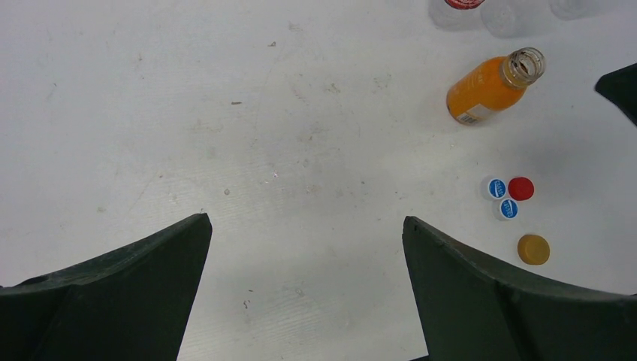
> Starting at the middle of the photo, does the path to the orange-gold cap near (534, 250) head towards or away from the left border?
away from
> Would cropping away the left half of this picture keep the orange juice bottle near (492, 88) in view?
yes
> From the camera's own point of view, is the orange juice bottle near (492, 88) toward its right or left?
right
> Assuming grippers parked at each side edge of the image and the closer one picks things up, will the left gripper pick up the red cap near (520, 184)?
no
> If the items were listed from top to bottom as they appear in the image, would the red cap near (520, 184) come after the orange juice bottle near (492, 88)?
yes
